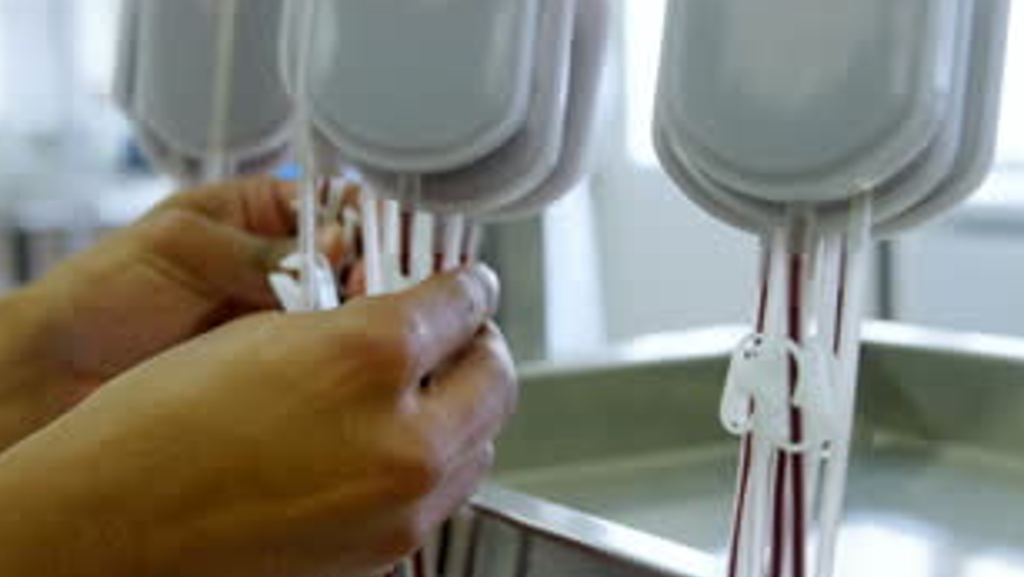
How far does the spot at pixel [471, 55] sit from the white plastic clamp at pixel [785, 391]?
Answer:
about 15.8 cm
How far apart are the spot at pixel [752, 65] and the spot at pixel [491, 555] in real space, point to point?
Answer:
about 25.5 cm
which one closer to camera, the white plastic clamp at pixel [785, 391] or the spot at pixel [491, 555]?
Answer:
the white plastic clamp at pixel [785, 391]
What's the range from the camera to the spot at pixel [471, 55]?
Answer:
about 71.6 cm
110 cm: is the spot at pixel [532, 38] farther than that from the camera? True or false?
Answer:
false
